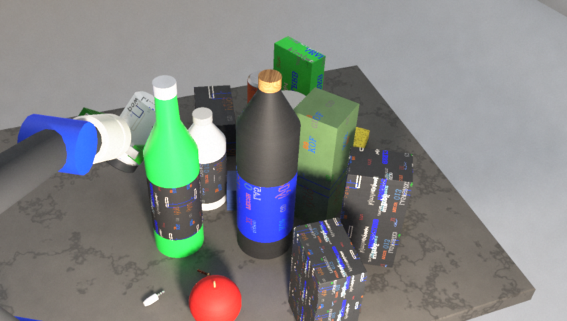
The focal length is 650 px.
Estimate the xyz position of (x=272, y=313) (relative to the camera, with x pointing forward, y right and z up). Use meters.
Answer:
(0.928, -0.016, -0.219)

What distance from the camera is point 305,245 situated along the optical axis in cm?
81.2

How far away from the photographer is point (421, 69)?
9.165 ft

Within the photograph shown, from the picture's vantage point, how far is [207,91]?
1.191m

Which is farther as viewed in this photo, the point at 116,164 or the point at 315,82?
the point at 315,82

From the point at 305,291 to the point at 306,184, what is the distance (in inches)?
8.49

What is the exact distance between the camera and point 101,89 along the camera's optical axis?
2.592 m

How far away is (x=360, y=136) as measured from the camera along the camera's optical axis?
1.189 m

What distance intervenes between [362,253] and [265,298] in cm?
16.2

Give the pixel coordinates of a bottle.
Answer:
(267, 170)

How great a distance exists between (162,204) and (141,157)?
0.083 metres

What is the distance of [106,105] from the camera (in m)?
2.516

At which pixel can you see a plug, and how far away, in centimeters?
(152, 298), 92.7 centimeters

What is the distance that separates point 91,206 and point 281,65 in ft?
1.350

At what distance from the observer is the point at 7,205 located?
638 mm

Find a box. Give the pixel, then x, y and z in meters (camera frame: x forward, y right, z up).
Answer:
[325,273], at (0.780, 0.050, -0.136)

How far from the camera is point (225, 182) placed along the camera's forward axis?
1.066m

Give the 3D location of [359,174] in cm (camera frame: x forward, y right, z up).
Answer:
(88.4, 10.3, -2.0)

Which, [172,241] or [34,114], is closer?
[34,114]

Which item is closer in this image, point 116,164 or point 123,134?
point 123,134
